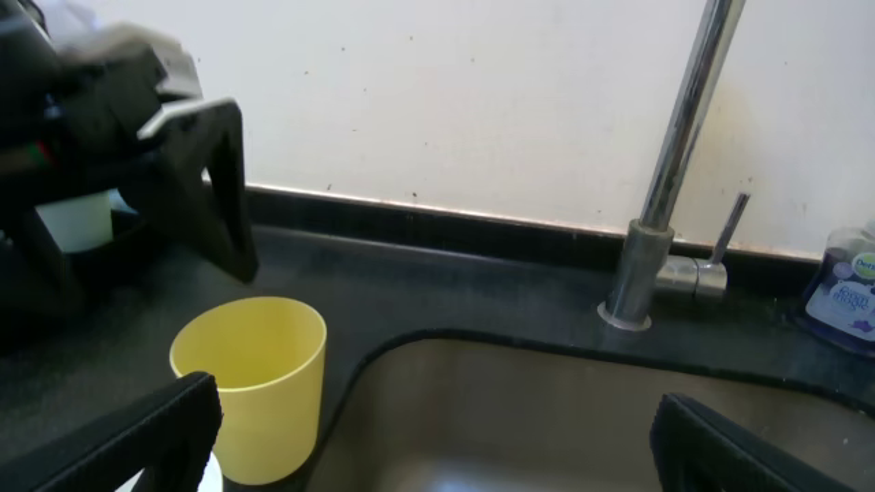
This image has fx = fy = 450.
I need to move sideways to line up with the soap bottle, and the move is 0.316 meters right.
From the fingertips, the distance to the faucet comes to 0.306 meters.
To bring the tool in line with the yellow cup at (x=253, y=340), nudge it left.
The yellow cup lies ahead of the gripper tips, along the gripper axis, by 0.107 meters.
Counting only the direction the gripper points, the soap bottle is ahead of the jaw tips by 0.232 meters.
